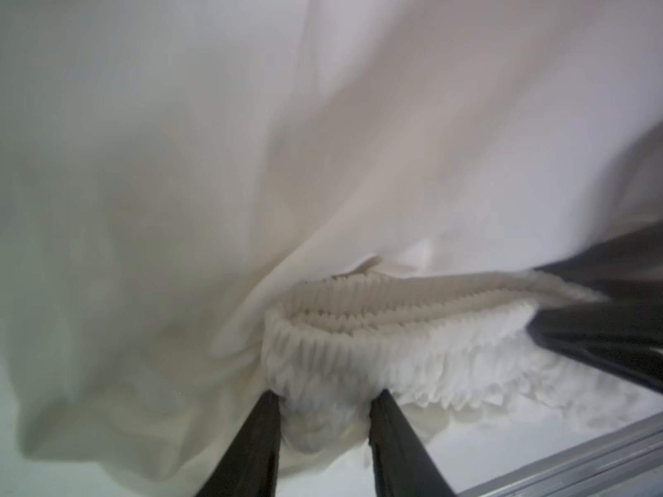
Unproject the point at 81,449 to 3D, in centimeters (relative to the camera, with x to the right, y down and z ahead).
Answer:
(-9.4, 7.1, 10.3)

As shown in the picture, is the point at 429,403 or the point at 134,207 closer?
the point at 134,207

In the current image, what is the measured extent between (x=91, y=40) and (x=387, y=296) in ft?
0.340

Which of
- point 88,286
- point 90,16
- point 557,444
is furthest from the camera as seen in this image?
point 557,444

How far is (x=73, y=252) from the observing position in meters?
0.079

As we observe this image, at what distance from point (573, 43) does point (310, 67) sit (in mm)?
78

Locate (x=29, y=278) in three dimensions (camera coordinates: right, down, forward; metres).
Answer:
(-0.088, 0.008, 0.079)

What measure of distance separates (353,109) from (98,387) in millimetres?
123

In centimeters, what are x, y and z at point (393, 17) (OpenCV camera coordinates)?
(1.6, -5.7, 7.2)

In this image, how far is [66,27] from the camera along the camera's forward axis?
6.1cm

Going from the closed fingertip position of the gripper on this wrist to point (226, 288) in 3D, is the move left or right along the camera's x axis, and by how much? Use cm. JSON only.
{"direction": "left", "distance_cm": 3.4}

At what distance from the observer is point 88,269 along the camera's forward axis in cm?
8.2

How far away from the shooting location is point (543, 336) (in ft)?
0.354

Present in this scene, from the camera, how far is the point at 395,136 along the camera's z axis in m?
0.085

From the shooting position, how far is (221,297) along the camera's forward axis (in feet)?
0.309

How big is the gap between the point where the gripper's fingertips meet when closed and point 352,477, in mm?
89

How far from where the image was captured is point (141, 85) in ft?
0.222

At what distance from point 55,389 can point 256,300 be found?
0.074 m

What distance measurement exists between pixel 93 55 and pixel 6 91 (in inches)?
0.83

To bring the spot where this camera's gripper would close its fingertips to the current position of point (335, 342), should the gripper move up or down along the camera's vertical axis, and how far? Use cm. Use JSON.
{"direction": "up", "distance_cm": 2.2}

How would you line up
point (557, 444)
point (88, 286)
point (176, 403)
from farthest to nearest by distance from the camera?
point (557, 444)
point (176, 403)
point (88, 286)

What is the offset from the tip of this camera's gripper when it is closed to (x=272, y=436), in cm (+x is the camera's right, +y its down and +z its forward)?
(-1.6, 0.2, -1.5)

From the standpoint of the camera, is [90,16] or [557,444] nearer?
[90,16]

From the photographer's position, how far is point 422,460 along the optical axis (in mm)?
64

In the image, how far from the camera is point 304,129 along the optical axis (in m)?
0.079

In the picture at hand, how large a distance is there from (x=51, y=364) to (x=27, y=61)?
0.083 metres

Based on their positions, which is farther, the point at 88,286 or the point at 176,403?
the point at 176,403
